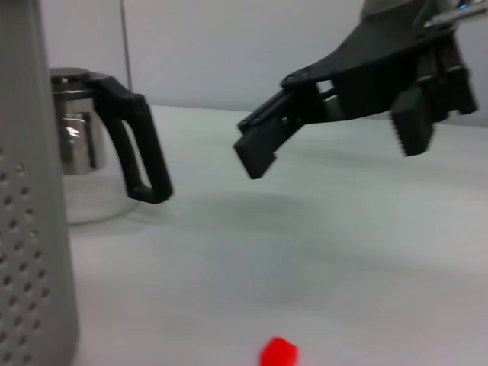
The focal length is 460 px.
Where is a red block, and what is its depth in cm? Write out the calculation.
Pixel: (278, 353)
Endpoints: (261, 351), (299, 351)
Size in the image = 299 - 261 = 38 px
Real size ≈ 2.1 cm
Distance from the camera = focal length * real size / size in the image = 460 * 2.1 / 38 = 25.4 cm
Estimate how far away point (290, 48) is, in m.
0.735
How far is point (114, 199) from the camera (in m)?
0.440
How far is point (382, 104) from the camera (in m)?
0.251
